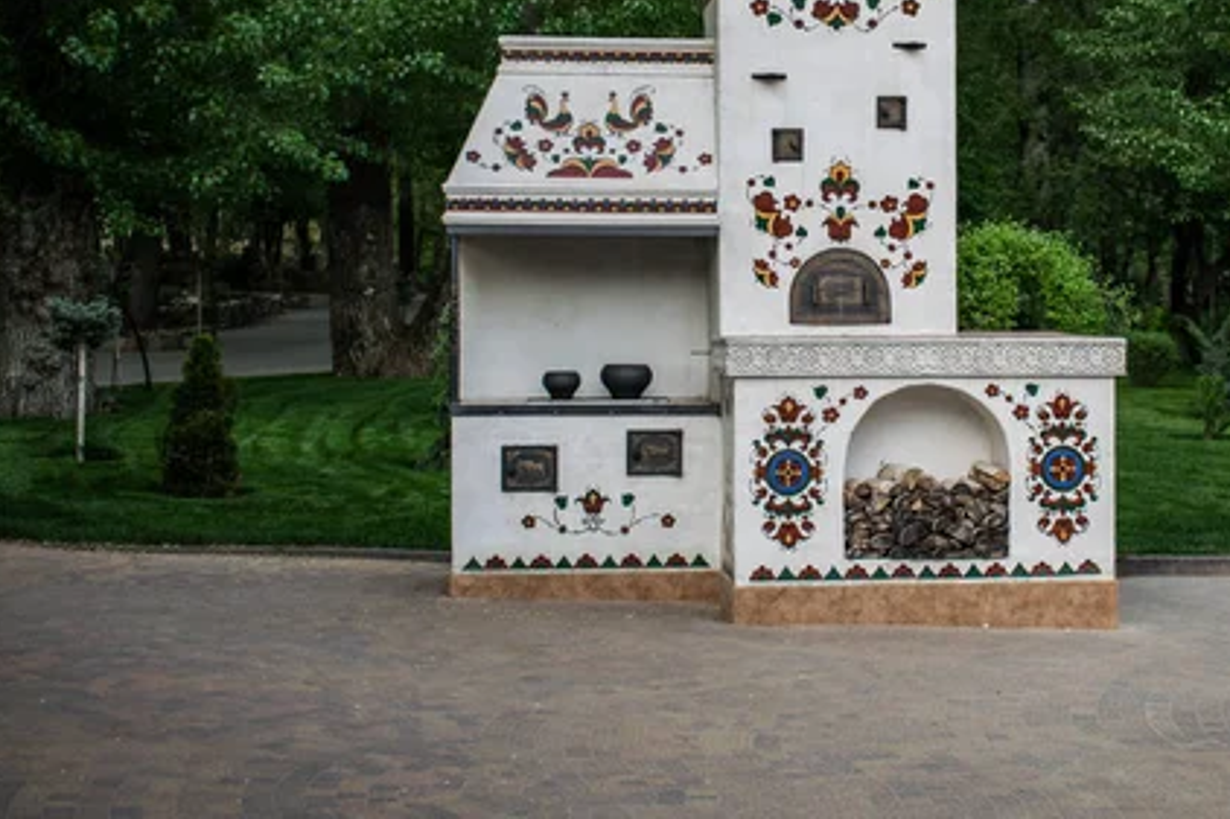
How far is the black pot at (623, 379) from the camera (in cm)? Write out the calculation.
Opposite edges: (600, 379), (652, 379)
Real size ≈ 36.6 cm
Size in pixels = 652 - 600 = 52 px
Focal length ≈ 2020 px
Depth = focal length · real size / size in pixels = 2020 · 36.6 / 52 = 1421.8 cm
